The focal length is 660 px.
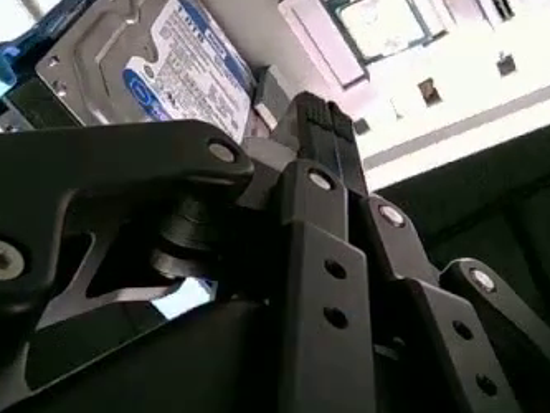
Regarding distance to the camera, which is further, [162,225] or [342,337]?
[162,225]

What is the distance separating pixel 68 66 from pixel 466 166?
1.181 metres

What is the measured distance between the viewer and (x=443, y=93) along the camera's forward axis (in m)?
0.339

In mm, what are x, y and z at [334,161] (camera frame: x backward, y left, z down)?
(-143, -13, -10)

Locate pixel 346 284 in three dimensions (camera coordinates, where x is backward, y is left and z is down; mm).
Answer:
(-93, -10, 11)

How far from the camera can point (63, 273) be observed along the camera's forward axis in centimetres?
9.5

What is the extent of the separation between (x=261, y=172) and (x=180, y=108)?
118 millimetres

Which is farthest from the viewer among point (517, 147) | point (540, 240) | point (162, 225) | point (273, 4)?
point (540, 240)

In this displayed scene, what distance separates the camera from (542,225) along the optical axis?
1.353 m

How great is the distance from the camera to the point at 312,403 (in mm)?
70

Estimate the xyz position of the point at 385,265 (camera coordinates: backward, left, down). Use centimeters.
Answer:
(-11.4, -1.9, 1.0)

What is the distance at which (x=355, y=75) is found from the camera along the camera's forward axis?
318 millimetres

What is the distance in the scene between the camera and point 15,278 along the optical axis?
0.232 ft

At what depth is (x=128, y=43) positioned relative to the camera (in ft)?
0.724

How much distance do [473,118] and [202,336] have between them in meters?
0.298

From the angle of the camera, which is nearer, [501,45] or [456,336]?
[456,336]

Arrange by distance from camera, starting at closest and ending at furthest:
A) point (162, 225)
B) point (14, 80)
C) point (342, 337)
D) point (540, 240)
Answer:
point (342, 337) < point (162, 225) < point (14, 80) < point (540, 240)

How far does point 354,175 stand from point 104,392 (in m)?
0.084

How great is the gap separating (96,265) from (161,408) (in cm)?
3.6

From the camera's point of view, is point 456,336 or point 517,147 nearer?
point 456,336

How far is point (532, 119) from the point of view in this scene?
0.342 meters

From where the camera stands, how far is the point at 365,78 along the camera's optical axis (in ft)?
1.038

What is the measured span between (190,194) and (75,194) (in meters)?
0.023
